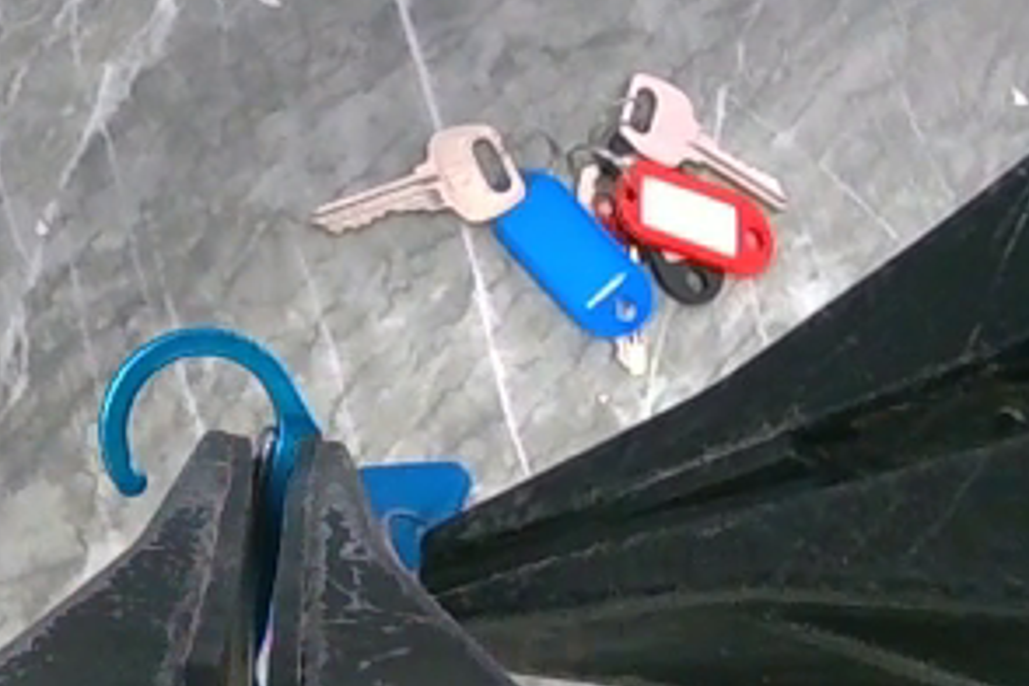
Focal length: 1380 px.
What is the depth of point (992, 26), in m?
0.396
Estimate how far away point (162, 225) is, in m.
0.308
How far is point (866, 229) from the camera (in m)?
0.367
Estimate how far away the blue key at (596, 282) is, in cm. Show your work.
Actual span: about 4.3 cm
Endpoints: (521, 201), (640, 330)
Span in pixels = sqrt((640 - 521)^2 + (330 - 201)^2) = 176 px
Depth = focal length * actual span / span in pixels = 1380 * 4.3 / 176 = 33.7 cm
